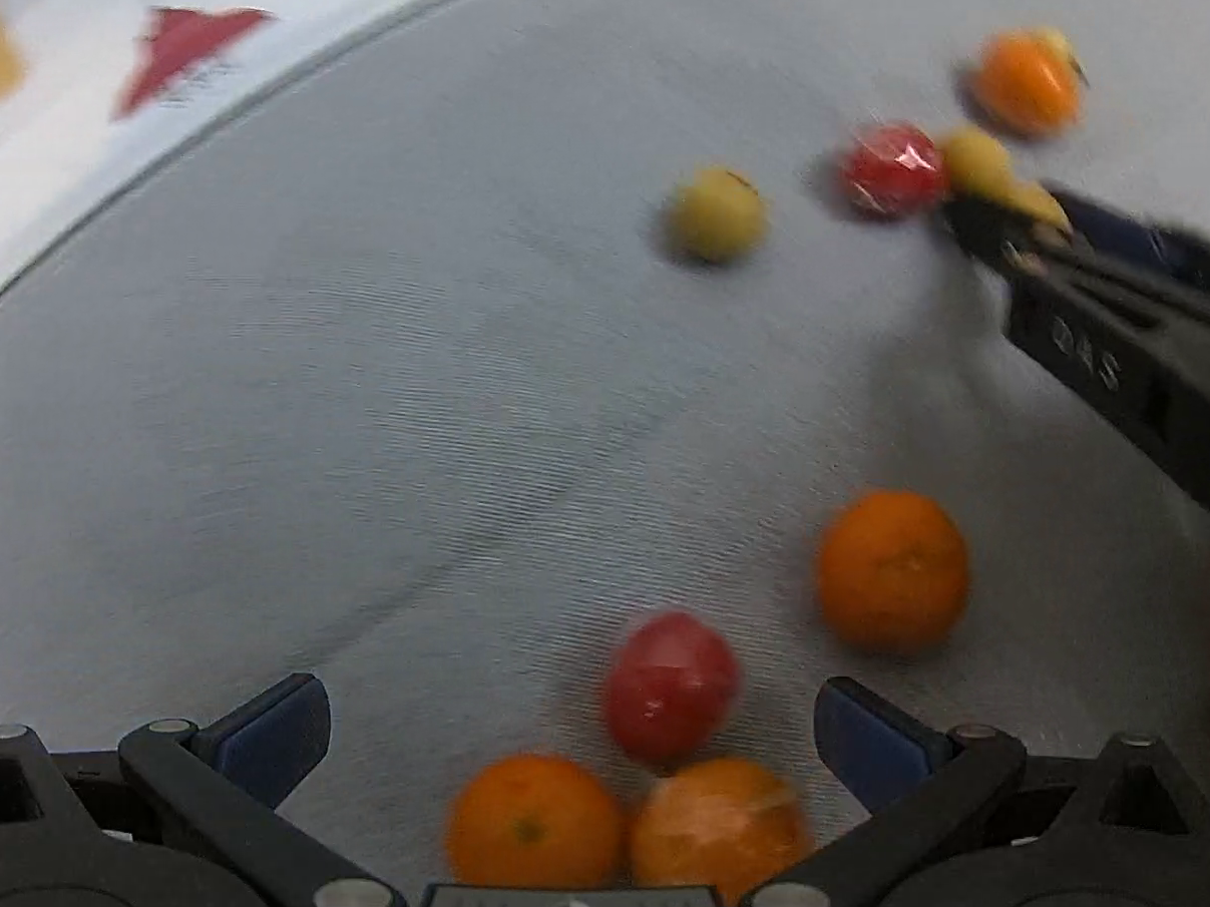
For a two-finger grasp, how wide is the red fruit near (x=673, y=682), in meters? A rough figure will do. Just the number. 0.03
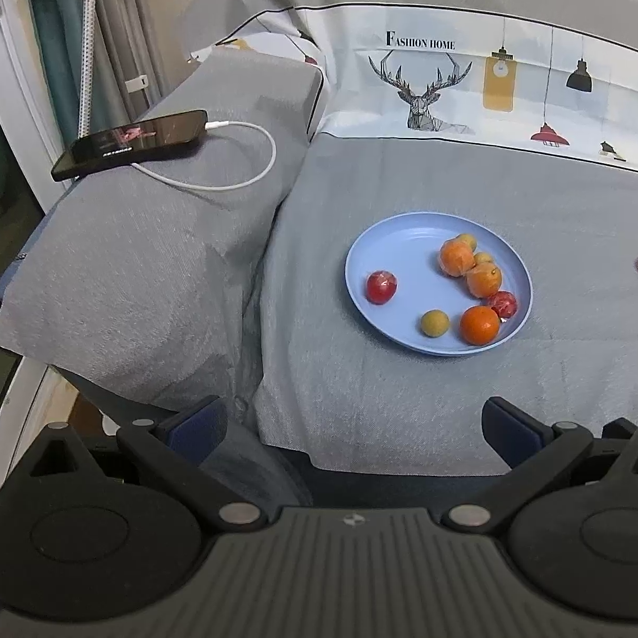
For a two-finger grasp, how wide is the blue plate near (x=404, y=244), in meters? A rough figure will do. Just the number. 0.20
